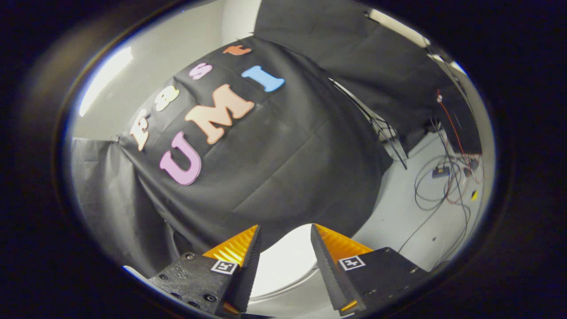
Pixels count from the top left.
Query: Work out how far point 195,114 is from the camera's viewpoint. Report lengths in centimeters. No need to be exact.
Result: around 70 centimeters
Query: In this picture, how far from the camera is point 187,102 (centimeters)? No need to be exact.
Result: around 69 centimeters
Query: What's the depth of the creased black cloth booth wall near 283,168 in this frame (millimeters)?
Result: around 750 millimeters
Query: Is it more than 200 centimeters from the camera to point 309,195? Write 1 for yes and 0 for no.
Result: 0
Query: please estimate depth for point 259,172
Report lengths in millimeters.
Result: around 742 millimeters
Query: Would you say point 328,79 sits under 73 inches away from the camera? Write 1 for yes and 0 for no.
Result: 1
